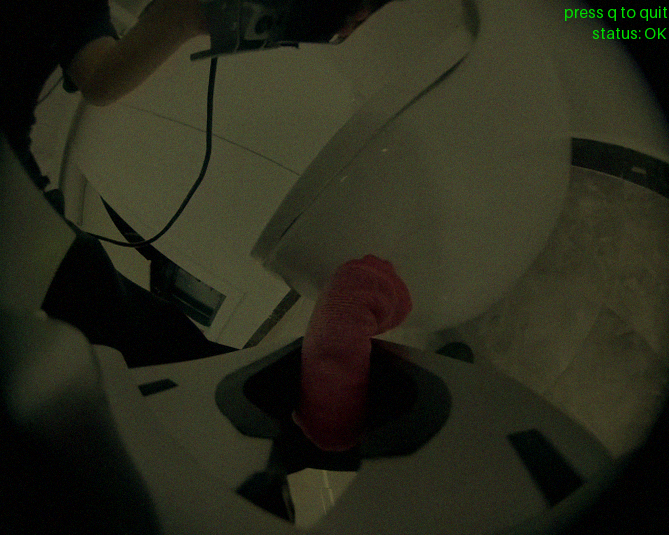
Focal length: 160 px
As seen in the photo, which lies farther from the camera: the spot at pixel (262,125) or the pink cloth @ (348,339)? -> the spot at pixel (262,125)
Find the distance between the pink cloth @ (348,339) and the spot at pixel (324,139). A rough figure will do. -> approximately 94 centimeters
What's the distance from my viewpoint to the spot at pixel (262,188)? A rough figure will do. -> approximately 77 centimeters
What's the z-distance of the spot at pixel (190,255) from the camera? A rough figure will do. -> approximately 81 centimeters
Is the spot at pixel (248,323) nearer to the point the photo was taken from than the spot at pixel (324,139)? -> no
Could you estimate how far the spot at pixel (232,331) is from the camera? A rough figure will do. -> approximately 106 centimeters
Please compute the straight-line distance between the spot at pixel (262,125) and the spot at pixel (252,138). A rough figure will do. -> approximately 8 centimeters
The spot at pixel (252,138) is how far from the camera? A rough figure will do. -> approximately 63 centimeters
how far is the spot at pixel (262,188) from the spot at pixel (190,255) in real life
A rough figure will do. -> approximately 65 centimeters
